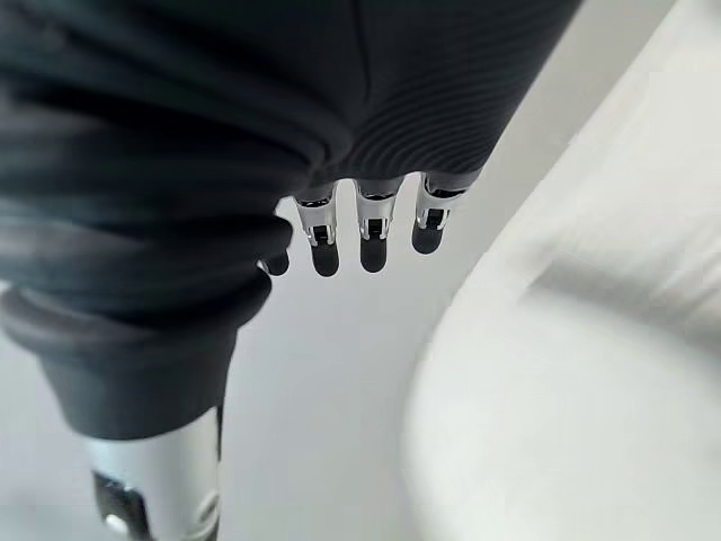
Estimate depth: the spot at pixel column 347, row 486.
56 cm.
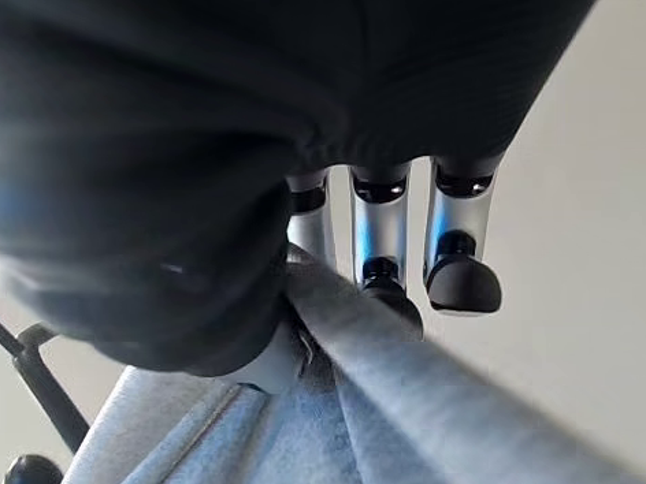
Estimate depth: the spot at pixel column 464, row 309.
14 cm.
